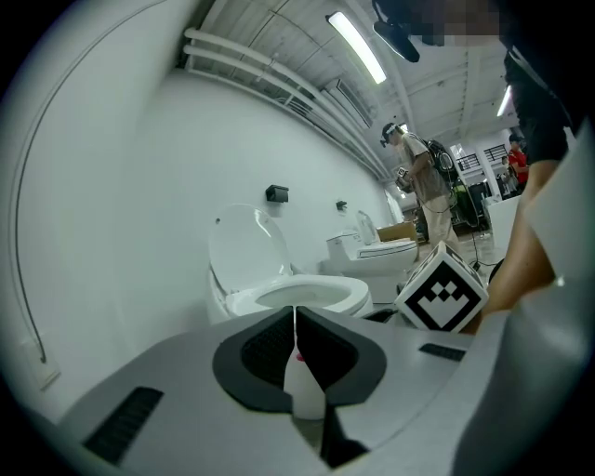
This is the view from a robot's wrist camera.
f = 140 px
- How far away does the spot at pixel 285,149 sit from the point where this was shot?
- 141.7 centimeters
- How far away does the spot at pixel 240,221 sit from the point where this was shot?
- 62.4 centimeters
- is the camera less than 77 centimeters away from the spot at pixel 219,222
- yes
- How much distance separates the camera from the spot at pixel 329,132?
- 225.8 centimeters
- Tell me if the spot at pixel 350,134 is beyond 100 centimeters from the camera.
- yes
